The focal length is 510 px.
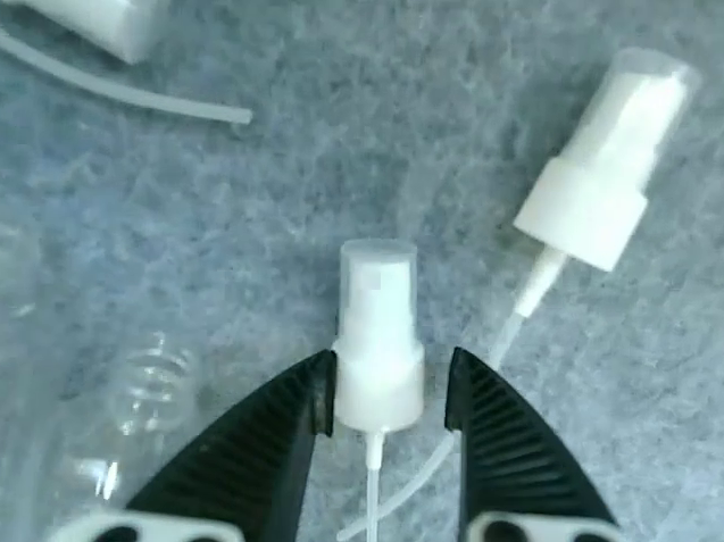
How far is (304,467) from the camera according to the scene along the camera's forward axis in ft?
0.334

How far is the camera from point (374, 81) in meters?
0.113

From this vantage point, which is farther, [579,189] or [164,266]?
[164,266]

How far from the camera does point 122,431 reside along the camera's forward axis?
14.4 centimetres

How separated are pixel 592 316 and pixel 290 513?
85mm

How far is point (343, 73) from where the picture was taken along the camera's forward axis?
0.113 metres

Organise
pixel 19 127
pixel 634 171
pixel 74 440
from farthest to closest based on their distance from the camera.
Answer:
pixel 74 440
pixel 19 127
pixel 634 171

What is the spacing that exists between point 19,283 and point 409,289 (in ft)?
0.322

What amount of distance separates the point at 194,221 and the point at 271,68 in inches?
1.56

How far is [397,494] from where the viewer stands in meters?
0.147

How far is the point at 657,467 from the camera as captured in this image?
140 millimetres

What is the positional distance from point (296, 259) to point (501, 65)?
6.4cm

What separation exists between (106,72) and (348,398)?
0.090 m

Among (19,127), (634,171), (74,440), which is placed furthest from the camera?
(74,440)

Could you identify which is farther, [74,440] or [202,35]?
[74,440]

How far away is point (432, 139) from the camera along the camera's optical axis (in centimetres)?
11.6

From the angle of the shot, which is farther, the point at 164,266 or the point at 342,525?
the point at 342,525

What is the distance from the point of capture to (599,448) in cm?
13.9

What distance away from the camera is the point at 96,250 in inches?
5.03

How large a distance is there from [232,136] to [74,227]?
4.6cm

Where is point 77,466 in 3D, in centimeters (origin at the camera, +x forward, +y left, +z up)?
(14.8, 8.1, -5.6)

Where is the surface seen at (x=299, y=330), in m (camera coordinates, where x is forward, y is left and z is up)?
(0.132, 0.016, -0.015)

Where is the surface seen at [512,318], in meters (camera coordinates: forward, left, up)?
(0.127, -0.037, -0.012)
